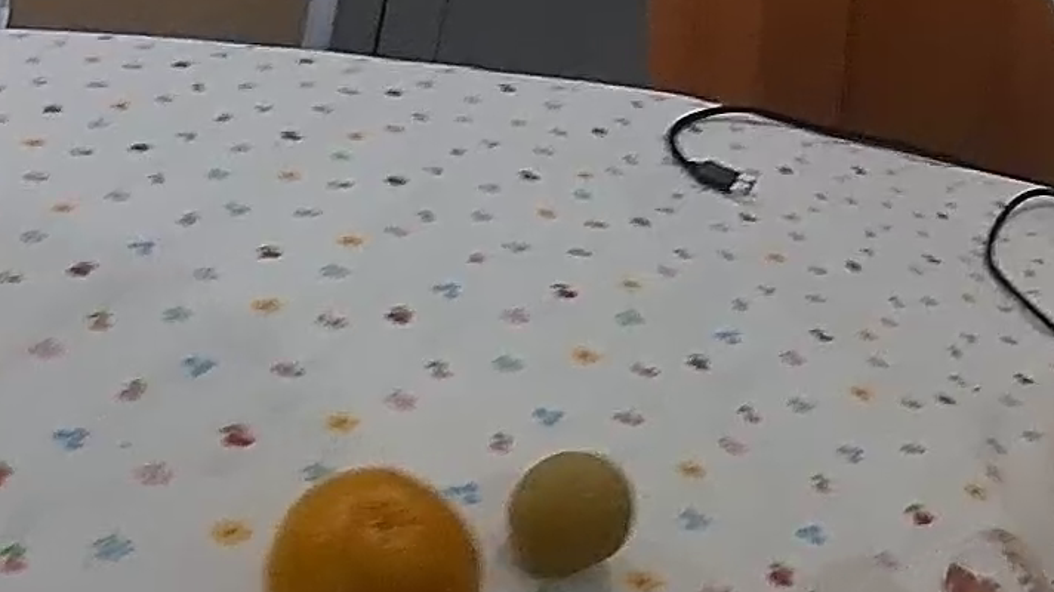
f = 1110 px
### If x-coordinates increased from the right edge toward the left edge, would the orange near x=373, y=574 have a higher x-coordinate than the green-brown round fruit near x=570, y=508?
Yes.

### If a robot correctly reported which side of the orange near x=373, y=574 the green-brown round fruit near x=570, y=508 is on, what did it report, right or left?
Right.

